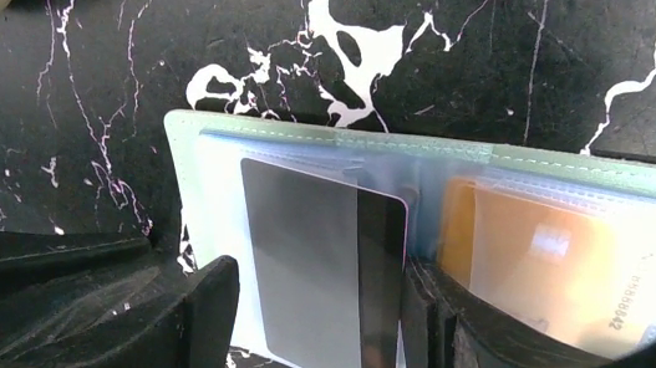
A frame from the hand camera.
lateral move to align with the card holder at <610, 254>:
right by 71 mm
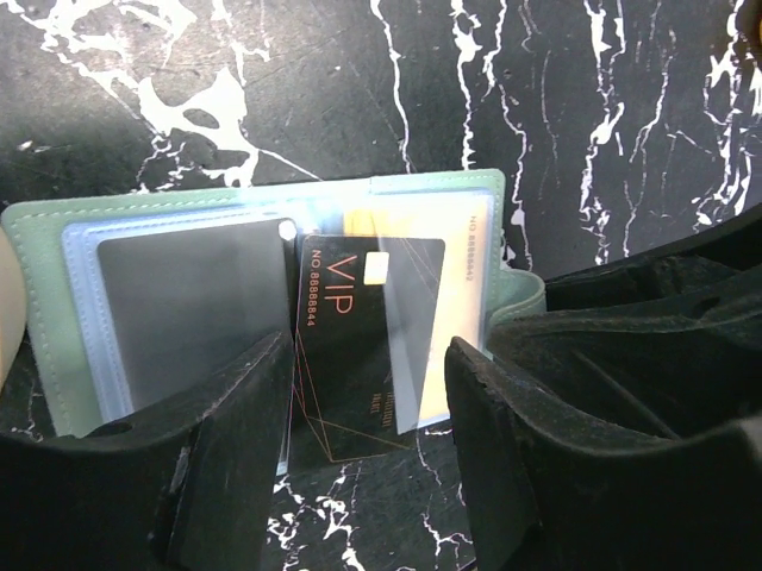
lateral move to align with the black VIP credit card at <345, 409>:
left by 7 mm
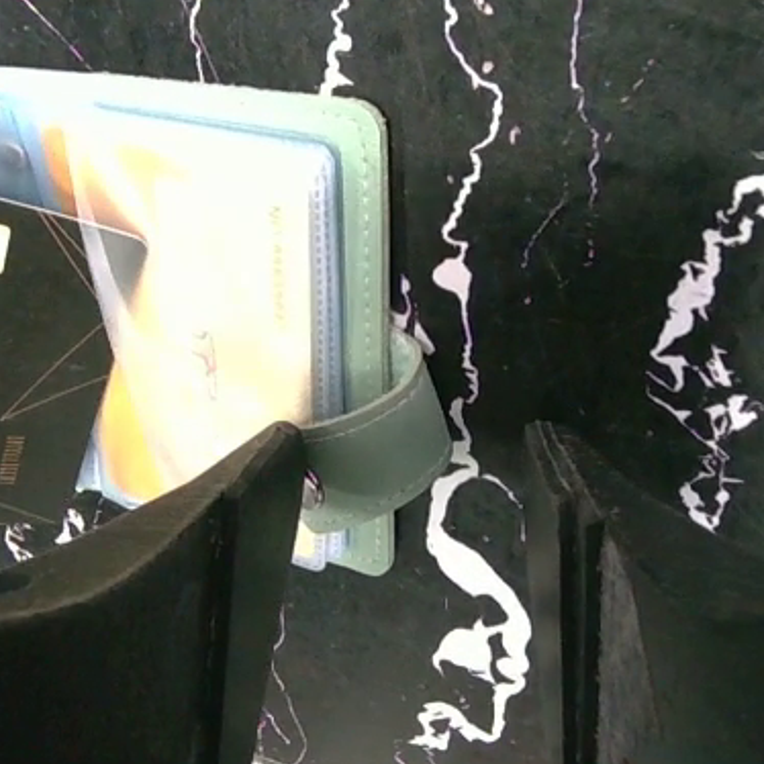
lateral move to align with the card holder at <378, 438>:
left by 6 mm
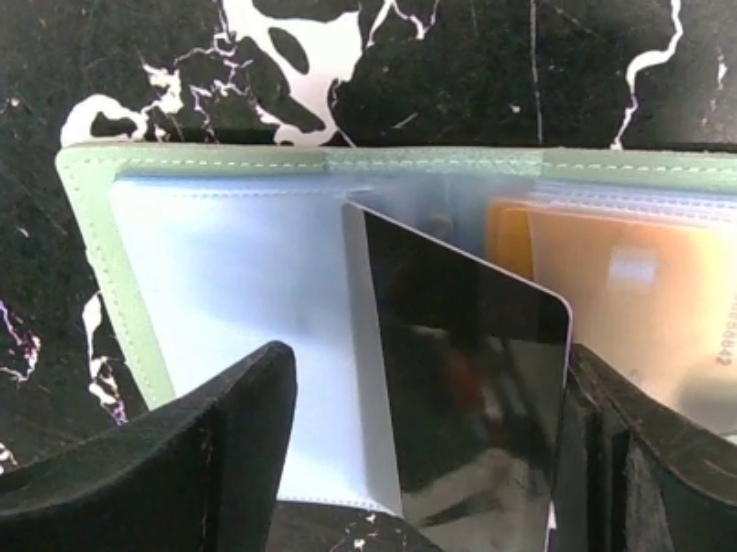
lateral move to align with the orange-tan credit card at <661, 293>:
right by 47 mm
